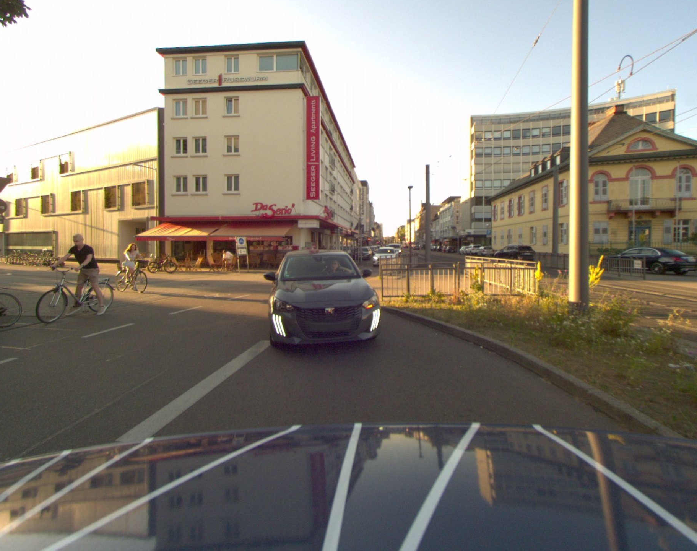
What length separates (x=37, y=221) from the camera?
3571 cm

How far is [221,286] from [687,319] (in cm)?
1431

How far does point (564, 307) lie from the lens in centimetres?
611

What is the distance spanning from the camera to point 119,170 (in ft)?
91.9

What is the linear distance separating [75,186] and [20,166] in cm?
1162

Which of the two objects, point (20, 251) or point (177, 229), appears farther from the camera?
point (20, 251)

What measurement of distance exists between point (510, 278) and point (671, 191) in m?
30.1

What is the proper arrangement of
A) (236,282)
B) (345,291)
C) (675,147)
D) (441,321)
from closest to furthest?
(345,291), (441,321), (236,282), (675,147)

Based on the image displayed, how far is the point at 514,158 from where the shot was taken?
65.4 metres

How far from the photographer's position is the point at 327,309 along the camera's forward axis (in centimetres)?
498

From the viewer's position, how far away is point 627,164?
28424 millimetres

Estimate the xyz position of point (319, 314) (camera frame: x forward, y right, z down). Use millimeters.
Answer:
(4855, -403, 525)

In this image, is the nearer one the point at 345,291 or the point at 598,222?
the point at 345,291

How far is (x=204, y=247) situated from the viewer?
29.9 metres

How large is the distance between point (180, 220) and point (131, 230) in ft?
29.9

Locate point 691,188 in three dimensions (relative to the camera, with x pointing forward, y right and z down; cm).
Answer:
(2694, 2772, -704)

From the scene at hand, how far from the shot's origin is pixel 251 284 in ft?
48.6

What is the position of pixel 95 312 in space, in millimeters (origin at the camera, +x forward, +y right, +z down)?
(8175, -5767, 814)

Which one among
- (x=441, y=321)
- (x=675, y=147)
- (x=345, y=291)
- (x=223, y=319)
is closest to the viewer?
(x=345, y=291)

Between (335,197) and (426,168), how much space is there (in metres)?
20.7

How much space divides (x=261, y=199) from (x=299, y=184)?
2.94 m

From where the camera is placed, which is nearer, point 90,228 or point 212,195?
point 212,195

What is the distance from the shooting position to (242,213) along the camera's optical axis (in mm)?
25129
